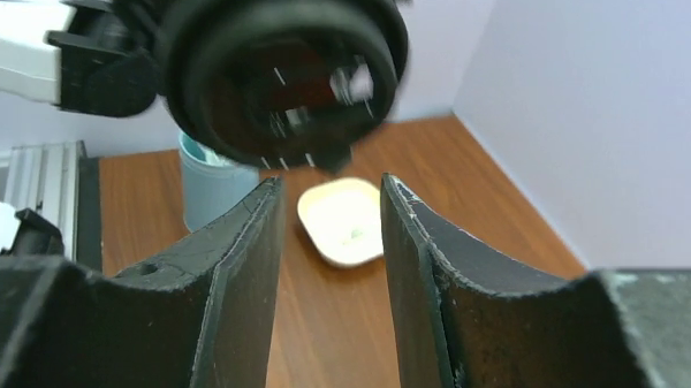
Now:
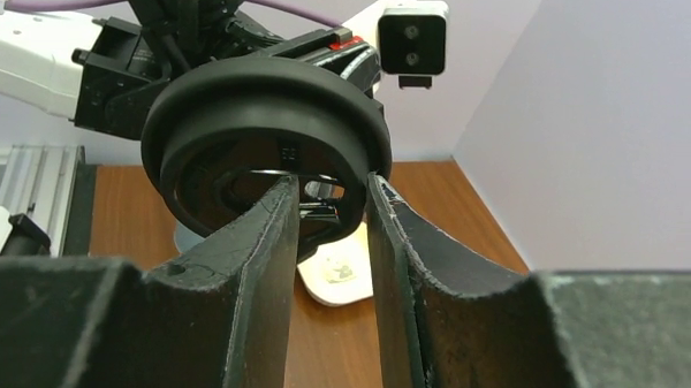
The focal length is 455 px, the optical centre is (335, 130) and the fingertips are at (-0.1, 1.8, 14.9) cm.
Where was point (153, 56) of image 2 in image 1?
[127, 30]
